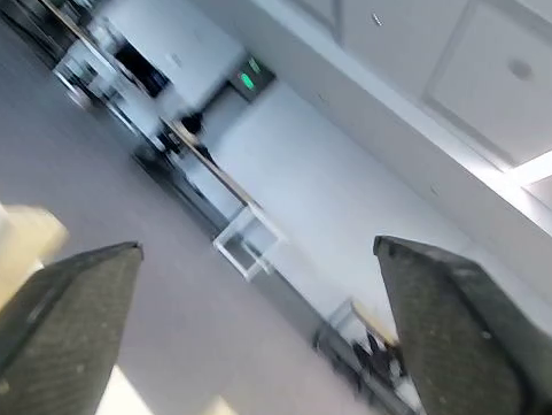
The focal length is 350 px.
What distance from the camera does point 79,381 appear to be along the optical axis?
0.070m

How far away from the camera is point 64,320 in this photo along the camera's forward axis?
6.6 centimetres

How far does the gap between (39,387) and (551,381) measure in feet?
0.262

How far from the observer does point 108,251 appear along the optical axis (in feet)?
0.276

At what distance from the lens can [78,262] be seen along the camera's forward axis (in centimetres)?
7.3

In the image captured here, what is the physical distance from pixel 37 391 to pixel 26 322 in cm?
1.2

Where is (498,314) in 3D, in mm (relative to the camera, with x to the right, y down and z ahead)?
(39, 19, 61)

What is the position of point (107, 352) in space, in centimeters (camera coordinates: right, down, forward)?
(-4.0, 3.4, 8.2)

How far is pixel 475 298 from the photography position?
0.210 ft

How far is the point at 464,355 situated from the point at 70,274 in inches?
3.01

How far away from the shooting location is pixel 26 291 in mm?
65

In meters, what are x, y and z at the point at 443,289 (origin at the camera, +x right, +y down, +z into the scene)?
(0.034, 0.016, 0.070)

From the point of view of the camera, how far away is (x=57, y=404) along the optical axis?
63 mm

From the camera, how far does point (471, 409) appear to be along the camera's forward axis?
62 mm

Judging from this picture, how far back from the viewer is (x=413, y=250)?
8.4 cm
